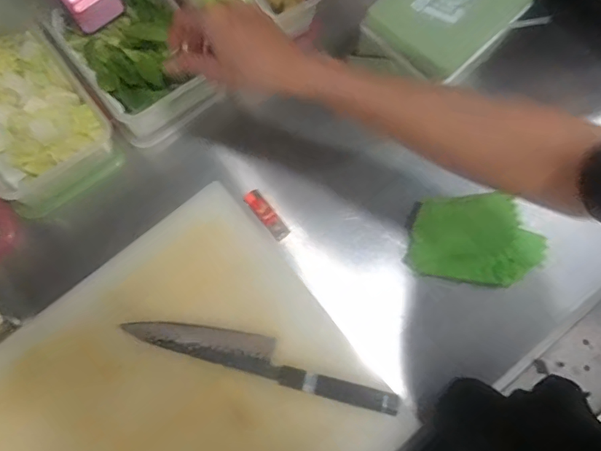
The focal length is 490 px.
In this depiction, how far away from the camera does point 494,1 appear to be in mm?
576

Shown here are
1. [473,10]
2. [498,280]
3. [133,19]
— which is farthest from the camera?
[133,19]

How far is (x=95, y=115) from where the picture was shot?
636 millimetres

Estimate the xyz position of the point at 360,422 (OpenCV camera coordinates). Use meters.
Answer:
(0.073, 0.241, 0.616)

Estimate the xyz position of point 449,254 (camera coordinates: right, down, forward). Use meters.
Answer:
(0.185, 0.036, 0.636)

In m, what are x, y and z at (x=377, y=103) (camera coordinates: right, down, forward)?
(0.067, -0.107, 0.434)

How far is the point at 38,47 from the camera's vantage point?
66.7cm

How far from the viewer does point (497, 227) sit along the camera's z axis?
2.075 feet

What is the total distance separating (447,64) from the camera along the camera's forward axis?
0.575 meters

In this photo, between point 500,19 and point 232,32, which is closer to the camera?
point 232,32

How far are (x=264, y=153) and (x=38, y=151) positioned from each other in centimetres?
31.6

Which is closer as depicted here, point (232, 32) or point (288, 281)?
point (232, 32)

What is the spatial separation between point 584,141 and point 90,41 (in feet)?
2.115

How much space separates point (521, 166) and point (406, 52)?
0.246m

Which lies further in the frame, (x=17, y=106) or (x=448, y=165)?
(x=17, y=106)

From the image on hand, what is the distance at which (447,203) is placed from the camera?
0.629 meters

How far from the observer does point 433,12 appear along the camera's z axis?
1.908ft

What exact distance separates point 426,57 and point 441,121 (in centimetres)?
19.3

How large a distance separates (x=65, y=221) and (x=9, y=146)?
0.131 metres

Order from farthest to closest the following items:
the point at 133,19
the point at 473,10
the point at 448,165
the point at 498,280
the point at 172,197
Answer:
the point at 172,197 > the point at 133,19 > the point at 498,280 > the point at 473,10 > the point at 448,165

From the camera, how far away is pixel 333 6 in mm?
845

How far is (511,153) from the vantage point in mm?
396

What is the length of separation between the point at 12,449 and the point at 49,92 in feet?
1.506
